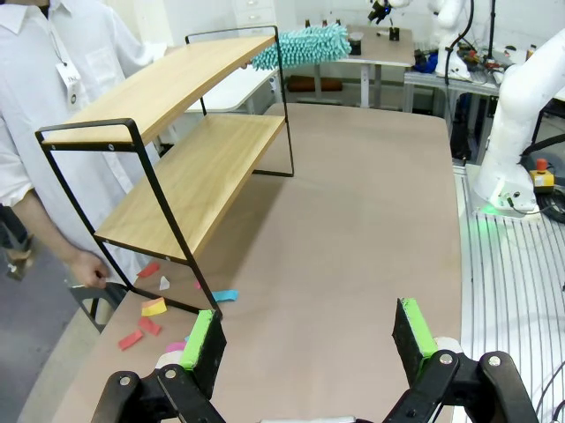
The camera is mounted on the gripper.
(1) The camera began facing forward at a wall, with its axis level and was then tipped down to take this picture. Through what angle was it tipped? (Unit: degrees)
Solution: 42
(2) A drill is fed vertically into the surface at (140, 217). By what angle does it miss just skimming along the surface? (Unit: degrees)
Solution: 89
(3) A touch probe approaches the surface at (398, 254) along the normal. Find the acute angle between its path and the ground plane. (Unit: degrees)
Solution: 90
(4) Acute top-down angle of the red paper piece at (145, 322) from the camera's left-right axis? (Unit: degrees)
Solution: 27
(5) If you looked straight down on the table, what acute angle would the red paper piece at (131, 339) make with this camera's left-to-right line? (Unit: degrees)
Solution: 39
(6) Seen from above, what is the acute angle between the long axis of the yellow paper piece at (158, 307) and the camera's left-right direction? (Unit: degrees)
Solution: 21
